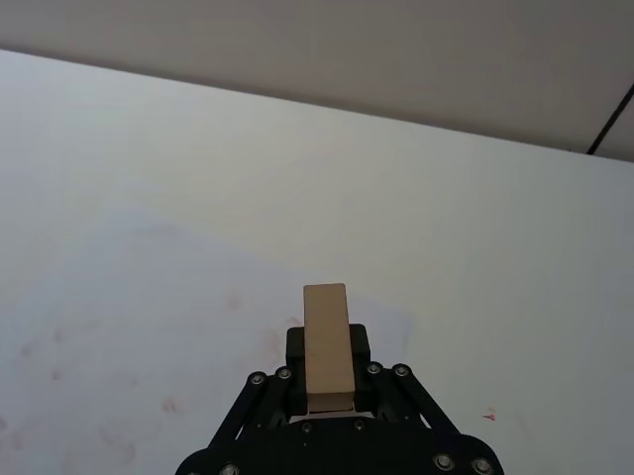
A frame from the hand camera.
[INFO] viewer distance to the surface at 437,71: 0.286 meters
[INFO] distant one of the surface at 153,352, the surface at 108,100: the surface at 108,100
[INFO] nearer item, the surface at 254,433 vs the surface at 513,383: the surface at 254,433
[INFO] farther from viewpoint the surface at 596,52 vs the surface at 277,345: the surface at 596,52
